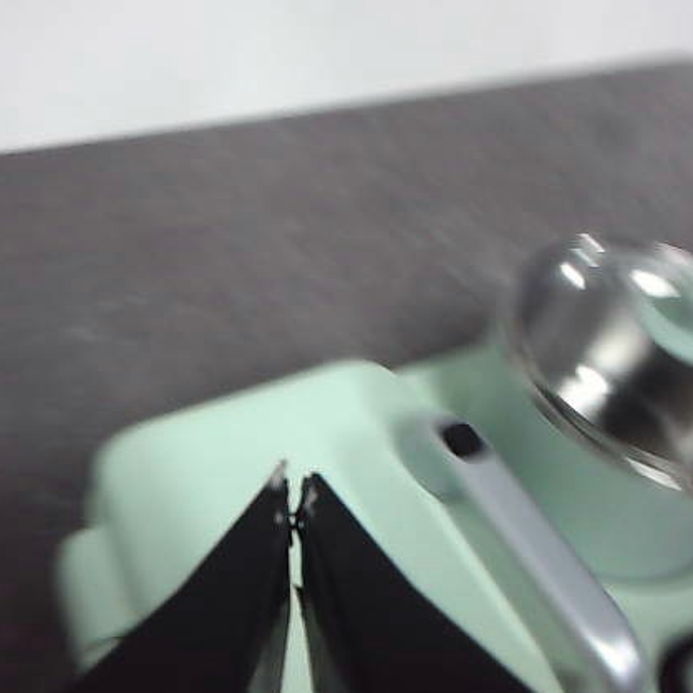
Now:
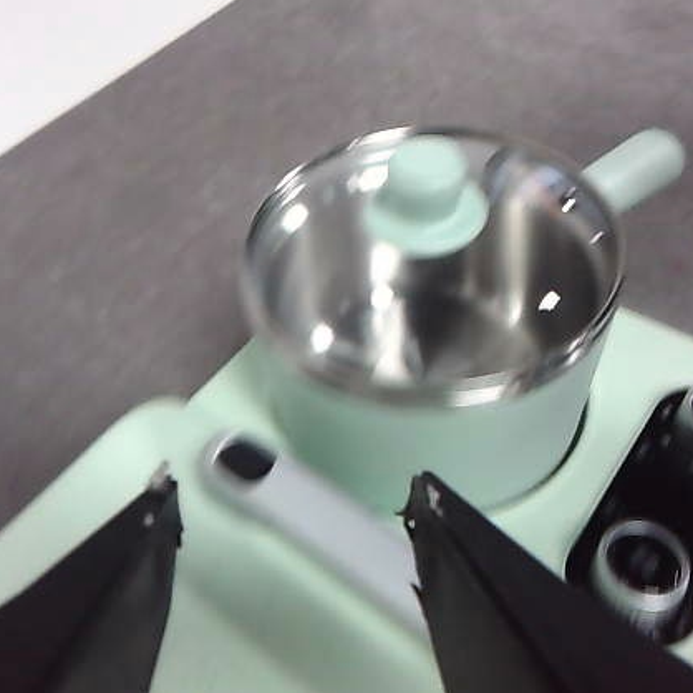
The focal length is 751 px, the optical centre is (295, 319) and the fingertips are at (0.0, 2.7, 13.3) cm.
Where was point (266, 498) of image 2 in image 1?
[466, 473]
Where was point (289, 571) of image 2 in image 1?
[450, 540]
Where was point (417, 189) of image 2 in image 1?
out of view
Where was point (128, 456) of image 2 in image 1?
[338, 393]
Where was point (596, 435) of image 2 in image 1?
out of view
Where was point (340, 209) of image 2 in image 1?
[598, 292]
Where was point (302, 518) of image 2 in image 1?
[494, 504]
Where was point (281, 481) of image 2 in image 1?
[483, 467]
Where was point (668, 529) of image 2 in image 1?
out of view
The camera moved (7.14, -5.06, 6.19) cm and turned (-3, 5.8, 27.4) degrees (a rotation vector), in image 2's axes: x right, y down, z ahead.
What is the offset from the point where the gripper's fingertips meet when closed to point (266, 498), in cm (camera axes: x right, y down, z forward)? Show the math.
Same point in image 1: (466, 473)
Lens distortion: small
Corrected for the turn = (466, 473) rotated by (3, -5.8, -27.4) degrees = (430, 356)
Shift in x = 430 - 266 = 164 px
Pixels from centre = 430 - 295 = 135 px
Depth = (focal length * move right - pixels from centre * move ahead) / shift = (751 * 7.14 - 135 * 6.19) / 164 = (5362.14 - 835.65) / 164 = 4526.49 / 164 = 27.6 cm
Right of the camera = (x - centre x) * depth / focal length = (266 - 295) * 27.6 / 751 = -1.1 cm
Down from the camera = (y - centre y) * depth / focal length = (498 - 319) * 27.6 / 751 = 6.6 cm
Offset = (right, down, depth) - fingertips = (-1.1, 6.6, 27.6) - (0.0, 2.7, 13.3) = (-1.1, 3.9, 14.3) cm
Between the fingers? no
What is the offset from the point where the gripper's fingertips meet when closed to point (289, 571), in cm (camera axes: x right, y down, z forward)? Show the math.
Same point in image 1: (450, 540)
Lens distortion: small
Corrected for the turn = (450, 540) rotated by (3, -5.8, -27.4) degrees = (446, 420)
Shift in x = 446 - 289 = 157 px
Pixels from centre = 446 - 295 = 151 px
Depth = (focal length * move right - pixels from centre * move ahead) / shift = (751 * 7.14 - 151 * 6.19) / 157 = (5362.14 - 934.69) / 157 = 4427.45 / 157 = 28.2 cm
Right of the camera = (x - centre x) * depth / focal length = (289 - 295) * 28.2 / 751 = -0.2 cm
Down from the camera = (y - centre y) * depth / focal length = (571 - 319) * 28.2 / 751 = 9.5 cm
Offset = (right, down, depth) - fingertips = (-0.2, 9.5, 28.2) - (0.0, 2.7, 13.3) = (-0.2, 6.8, 14.9) cm
Between the fingers? no
